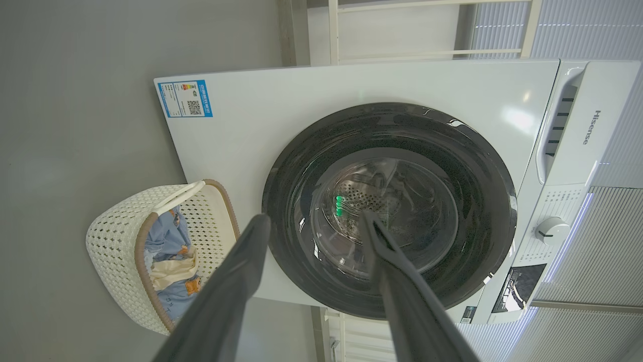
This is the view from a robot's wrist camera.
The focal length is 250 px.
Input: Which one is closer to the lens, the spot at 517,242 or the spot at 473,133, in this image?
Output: spot at 473,133
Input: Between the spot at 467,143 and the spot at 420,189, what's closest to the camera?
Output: spot at 467,143
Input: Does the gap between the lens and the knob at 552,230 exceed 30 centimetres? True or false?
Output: true
